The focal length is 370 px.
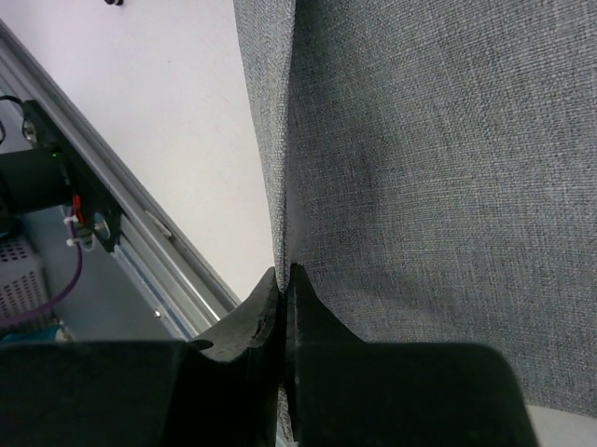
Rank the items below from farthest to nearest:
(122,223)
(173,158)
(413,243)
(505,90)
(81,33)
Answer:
(122,223) → (81,33) → (173,158) → (413,243) → (505,90)

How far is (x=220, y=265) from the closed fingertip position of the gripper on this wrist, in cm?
12.3

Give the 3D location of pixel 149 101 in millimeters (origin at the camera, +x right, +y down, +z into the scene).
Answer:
(-103, -85, 250)

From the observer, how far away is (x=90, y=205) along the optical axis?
37.3 centimetres

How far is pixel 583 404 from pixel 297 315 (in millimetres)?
106

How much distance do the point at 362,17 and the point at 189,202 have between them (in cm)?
17.3

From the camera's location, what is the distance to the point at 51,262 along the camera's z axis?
61.9 centimetres

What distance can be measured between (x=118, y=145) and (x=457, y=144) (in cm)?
28.0

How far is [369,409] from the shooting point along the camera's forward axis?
0.030 metres

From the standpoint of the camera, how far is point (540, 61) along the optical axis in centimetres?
9.7

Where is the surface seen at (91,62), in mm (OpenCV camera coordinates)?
(-166, -130, 290)

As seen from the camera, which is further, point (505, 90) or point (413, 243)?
point (413, 243)

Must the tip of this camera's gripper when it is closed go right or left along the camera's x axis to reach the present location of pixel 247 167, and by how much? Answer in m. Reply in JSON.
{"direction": "left", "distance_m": 0.024}

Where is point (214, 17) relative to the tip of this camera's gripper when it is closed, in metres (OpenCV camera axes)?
(-0.038, -0.124, 0.034)

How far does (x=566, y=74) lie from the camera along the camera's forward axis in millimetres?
94

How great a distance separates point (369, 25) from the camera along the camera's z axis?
129 mm

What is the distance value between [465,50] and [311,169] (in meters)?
0.066

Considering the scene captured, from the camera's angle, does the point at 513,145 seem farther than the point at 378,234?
No

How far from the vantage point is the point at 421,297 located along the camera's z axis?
0.446 ft

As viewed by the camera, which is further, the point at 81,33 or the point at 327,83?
the point at 81,33

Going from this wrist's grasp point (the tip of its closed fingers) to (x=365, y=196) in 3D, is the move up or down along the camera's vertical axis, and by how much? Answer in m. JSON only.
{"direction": "up", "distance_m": 0.031}

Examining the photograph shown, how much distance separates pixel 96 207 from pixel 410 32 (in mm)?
346

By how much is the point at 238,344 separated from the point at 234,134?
15.1 cm

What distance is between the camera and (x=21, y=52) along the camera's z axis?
39.6cm

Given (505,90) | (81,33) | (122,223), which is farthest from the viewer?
(122,223)

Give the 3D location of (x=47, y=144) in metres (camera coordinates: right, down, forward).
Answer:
(-0.266, -0.086, 0.383)

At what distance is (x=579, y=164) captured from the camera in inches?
3.76
